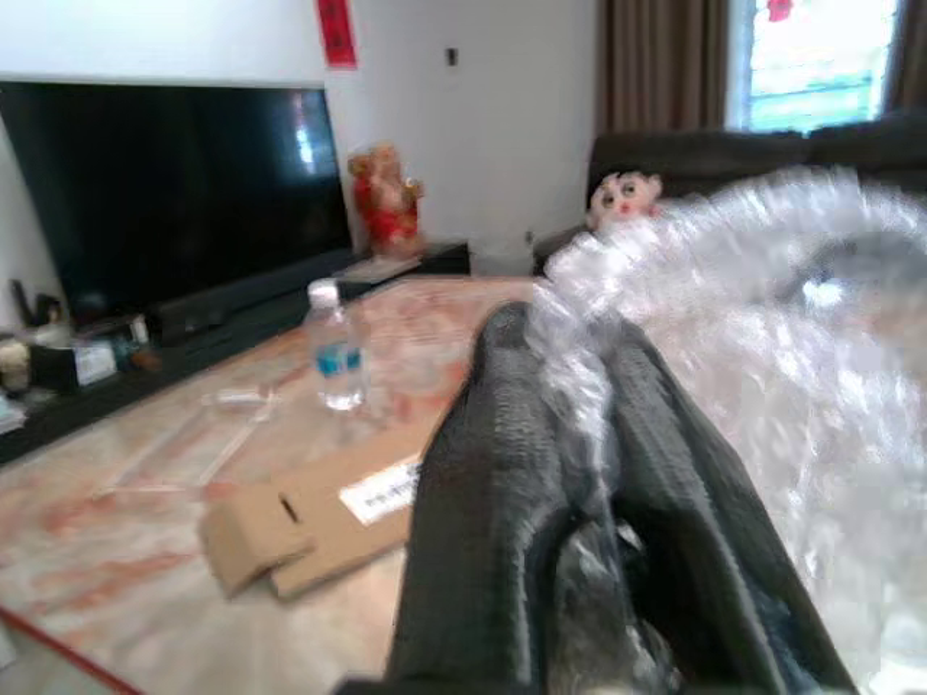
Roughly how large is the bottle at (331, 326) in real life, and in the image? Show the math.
Real size ≈ 14.0 cm
Edges: (324, 280), (345, 410)
Apparent size = √((345 - 324)² + (410 - 280)²) = 132 px
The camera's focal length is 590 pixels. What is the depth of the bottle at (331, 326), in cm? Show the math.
Distance from the camera = focal length × real size / apparent size = 590 × 14.0 / 132 = 62.6 cm
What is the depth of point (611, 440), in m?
0.06
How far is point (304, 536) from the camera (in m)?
0.41
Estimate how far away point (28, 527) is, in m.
0.49
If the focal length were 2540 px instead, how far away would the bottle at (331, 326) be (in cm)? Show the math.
Distance from the camera = focal length × real size / apparent size = 2540 × 14.0 / 132 = 269.4 cm
